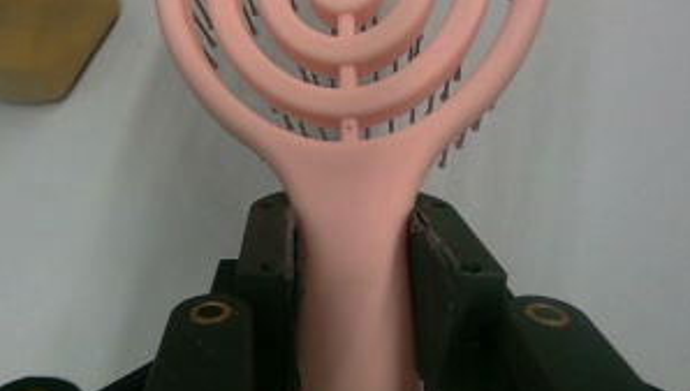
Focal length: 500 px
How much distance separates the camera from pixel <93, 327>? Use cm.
It's about 15.4 centimetres away.
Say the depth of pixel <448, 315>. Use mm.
The camera is 70 millimetres from pixel <448, 315>.
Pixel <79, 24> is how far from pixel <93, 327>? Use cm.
About 10.3 centimetres, straight-line.
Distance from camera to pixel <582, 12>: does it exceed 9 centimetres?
Yes.
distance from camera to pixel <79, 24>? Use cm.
The depth is 16.7 centimetres.
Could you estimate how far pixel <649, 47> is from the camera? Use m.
Estimated at 0.172 metres.
